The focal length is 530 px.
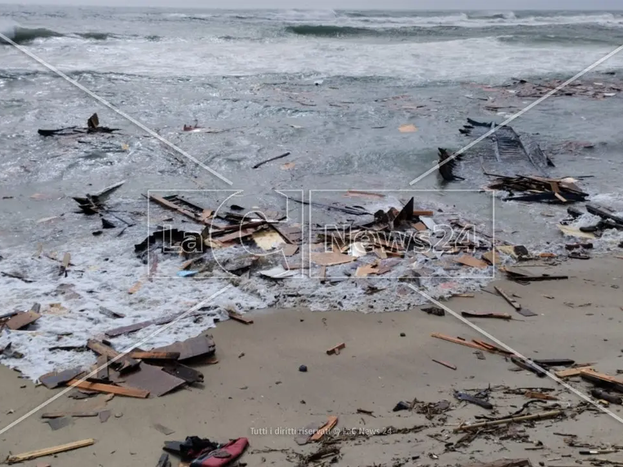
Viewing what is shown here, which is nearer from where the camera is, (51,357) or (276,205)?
(51,357)

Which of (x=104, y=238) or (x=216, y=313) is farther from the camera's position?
(x=104, y=238)

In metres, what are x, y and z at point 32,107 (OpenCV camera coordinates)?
(-7.54, -3.41, 14.39)

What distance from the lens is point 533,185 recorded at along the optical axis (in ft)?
31.1

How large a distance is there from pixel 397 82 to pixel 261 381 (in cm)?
1680

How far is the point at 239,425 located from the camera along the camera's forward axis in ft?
13.2

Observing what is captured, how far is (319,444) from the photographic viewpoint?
3746 mm

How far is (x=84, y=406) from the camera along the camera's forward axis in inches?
168

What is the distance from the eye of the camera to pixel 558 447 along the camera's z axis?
3.39m

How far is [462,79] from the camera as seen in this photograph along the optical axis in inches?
793

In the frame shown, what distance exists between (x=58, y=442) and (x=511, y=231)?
6522mm

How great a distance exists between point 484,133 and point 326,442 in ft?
33.3

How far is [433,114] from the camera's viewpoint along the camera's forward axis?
14.9 meters

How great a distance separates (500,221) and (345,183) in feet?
9.93

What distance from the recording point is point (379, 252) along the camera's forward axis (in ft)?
23.2

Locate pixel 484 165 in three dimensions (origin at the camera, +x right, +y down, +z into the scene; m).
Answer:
(3.51, -1.38, 10.62)

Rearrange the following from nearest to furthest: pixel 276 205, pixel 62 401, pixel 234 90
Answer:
pixel 62 401 < pixel 276 205 < pixel 234 90

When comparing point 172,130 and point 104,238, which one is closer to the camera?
point 104,238

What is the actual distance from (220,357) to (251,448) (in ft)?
4.53

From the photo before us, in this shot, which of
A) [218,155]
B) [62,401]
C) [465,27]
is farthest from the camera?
[465,27]

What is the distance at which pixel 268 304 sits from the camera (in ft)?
19.5

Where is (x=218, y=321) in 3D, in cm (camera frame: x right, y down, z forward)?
(-98, 93, 561)

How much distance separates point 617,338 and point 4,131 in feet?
42.2
